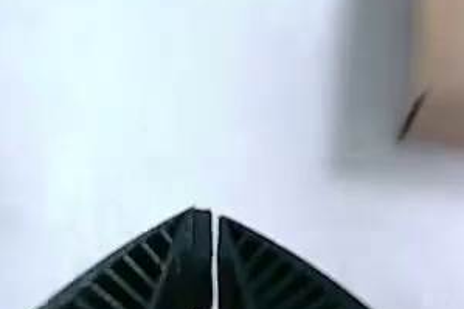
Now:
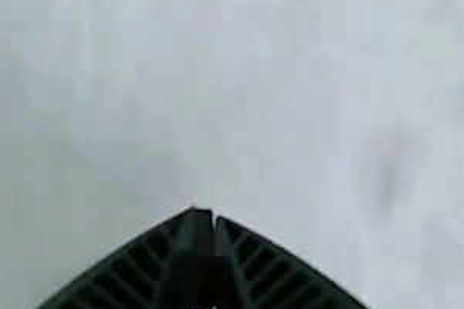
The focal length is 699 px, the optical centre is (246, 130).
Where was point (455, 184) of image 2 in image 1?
out of view
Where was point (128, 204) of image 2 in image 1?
out of view
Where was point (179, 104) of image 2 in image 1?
out of view
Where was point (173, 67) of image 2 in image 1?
out of view
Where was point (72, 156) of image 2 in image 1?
out of view
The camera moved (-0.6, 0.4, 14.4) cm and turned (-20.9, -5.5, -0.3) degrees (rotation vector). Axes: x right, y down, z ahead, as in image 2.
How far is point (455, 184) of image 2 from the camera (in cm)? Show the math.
Same point in image 1: out of view, so can't triangulate
Estimated depth ≈ 15.2 cm
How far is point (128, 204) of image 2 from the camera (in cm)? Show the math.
Same point in image 1: out of view, so can't triangulate
Estimated depth ≈ 15.8 cm
